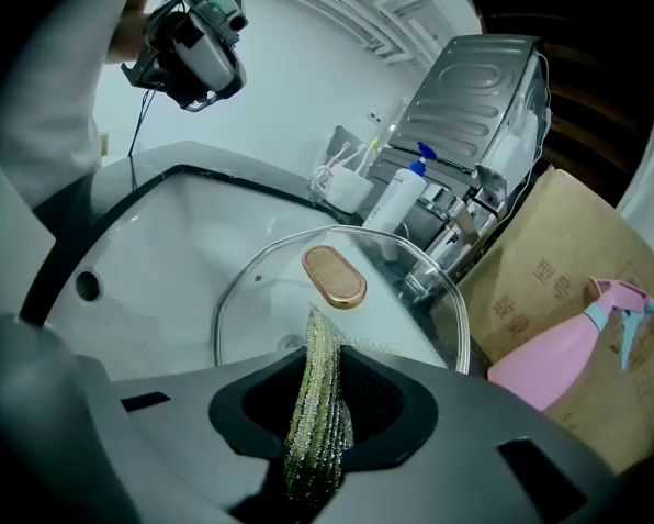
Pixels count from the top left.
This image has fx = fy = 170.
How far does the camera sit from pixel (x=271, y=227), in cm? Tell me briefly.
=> In this image, the depth of pixel (x=271, y=227) is roughly 29.8 cm.
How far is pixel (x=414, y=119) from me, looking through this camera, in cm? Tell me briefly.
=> The distance from the camera to pixel (x=414, y=119) is 56.6 cm.
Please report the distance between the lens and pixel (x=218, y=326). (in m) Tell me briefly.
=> From the lens, pixel (x=218, y=326) is about 0.184 m away.
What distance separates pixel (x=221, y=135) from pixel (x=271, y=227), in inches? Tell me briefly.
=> Measured in 3D, the distance from pixel (x=221, y=135) to pixel (x=271, y=227) is 78.3 in.
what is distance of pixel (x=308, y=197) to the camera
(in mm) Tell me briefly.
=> Pixel (x=308, y=197) appears at a camera distance of 344 mm.
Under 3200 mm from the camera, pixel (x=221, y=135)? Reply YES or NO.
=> YES
